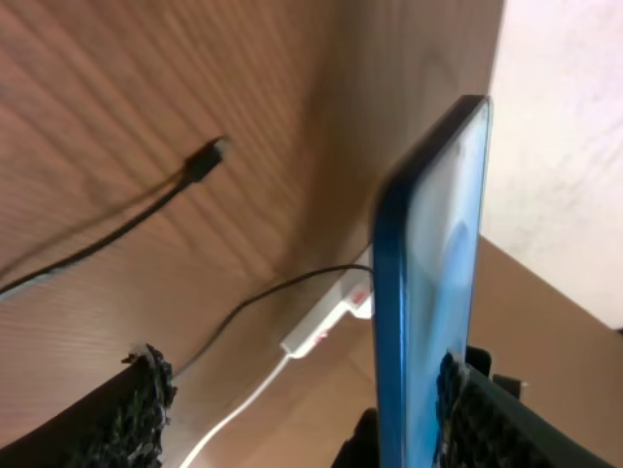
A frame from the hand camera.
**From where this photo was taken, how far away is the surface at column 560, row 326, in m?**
Approx. 0.821 m.

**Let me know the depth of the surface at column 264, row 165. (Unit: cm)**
Approx. 28.9 cm.

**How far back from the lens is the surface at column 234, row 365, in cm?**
Approx. 50.0 cm.

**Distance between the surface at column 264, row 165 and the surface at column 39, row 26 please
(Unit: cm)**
Approx. 15.9 cm.

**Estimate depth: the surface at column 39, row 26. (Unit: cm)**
Approx. 14.5 cm.

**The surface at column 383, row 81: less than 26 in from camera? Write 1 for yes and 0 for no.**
1

